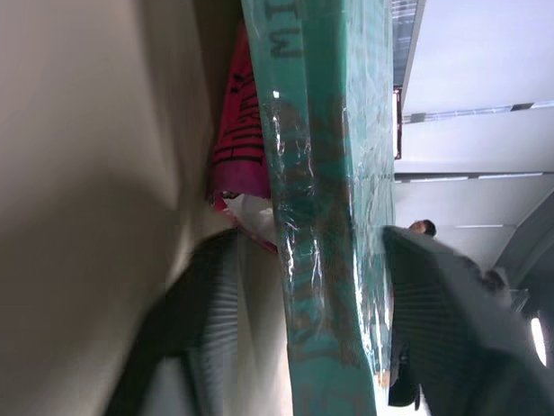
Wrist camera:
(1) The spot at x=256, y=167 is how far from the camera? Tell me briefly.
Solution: Maybe 3.7 inches.
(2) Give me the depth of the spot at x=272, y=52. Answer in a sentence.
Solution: The spot at x=272, y=52 sits about 3.0 inches away.
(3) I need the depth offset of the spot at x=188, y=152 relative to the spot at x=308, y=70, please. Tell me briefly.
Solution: 0.8 inches, approximately.
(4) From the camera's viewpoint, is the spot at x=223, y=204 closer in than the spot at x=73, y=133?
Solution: no
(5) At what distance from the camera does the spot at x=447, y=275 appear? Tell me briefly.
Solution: 3.1 inches.
